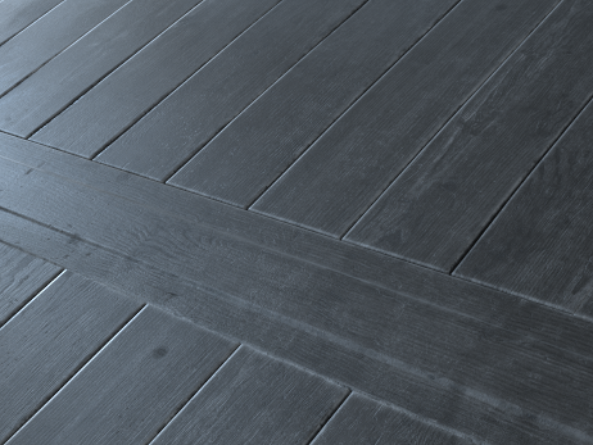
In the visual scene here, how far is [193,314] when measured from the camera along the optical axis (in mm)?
1484

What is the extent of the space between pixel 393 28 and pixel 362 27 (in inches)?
2.4

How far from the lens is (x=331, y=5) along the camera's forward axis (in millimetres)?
2043

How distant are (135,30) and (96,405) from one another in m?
0.97

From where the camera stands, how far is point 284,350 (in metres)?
1.39

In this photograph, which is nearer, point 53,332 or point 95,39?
point 53,332

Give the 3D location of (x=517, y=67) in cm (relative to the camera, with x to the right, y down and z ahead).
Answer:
(34, -24, 174)

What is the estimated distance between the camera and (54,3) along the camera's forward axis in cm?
237

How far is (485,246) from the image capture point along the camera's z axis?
1.44 m

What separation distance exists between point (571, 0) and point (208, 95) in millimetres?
626

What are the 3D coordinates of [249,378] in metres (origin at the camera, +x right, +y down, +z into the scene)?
(-0.06, 0.19, 1.37)

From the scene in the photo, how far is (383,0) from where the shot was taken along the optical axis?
2.01 m

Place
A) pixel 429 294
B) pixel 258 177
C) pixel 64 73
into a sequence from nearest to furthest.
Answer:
1. pixel 429 294
2. pixel 258 177
3. pixel 64 73

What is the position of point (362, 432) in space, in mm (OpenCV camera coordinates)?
(72, 228, 1267)

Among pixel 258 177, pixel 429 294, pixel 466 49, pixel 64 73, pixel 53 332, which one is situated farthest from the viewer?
pixel 64 73

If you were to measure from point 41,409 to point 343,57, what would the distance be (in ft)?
2.61

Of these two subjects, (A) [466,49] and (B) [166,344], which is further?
(A) [466,49]

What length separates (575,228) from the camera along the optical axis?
143 centimetres

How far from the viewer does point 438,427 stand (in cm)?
125

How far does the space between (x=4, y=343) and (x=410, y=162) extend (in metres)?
0.62

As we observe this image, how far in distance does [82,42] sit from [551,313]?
3.96 feet

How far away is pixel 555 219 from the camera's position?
4.76 feet

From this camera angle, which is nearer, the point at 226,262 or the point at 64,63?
the point at 226,262
